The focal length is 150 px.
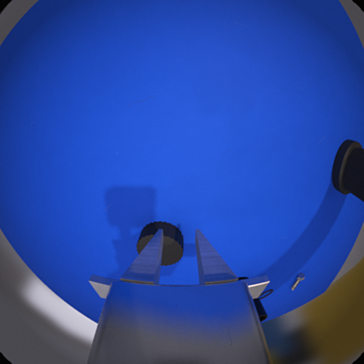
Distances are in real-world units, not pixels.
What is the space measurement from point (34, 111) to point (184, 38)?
0.723 ft

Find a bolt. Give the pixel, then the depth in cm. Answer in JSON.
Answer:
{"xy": [299, 278], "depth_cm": 23.7}

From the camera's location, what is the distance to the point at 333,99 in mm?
118

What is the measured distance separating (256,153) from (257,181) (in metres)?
0.033

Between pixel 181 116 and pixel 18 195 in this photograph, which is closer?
pixel 181 116

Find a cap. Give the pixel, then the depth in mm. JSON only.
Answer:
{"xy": [169, 241], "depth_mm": 168}

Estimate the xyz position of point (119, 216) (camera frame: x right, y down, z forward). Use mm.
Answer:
(-82, 45, 188)

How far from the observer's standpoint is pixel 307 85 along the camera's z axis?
4.66 inches

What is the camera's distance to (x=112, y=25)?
9.8 centimetres

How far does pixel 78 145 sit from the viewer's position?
15.3 cm

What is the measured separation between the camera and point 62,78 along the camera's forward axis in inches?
4.73

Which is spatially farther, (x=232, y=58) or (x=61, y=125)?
(x=61, y=125)

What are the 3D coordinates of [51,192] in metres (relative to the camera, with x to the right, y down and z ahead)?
(-0.200, 0.015, 0.179)

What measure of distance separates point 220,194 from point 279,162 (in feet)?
0.268

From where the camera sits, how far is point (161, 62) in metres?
0.122

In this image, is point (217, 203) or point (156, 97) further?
point (217, 203)

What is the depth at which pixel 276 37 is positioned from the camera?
0.324 feet

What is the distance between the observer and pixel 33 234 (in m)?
0.224

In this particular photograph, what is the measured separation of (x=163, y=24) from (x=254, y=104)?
132 millimetres
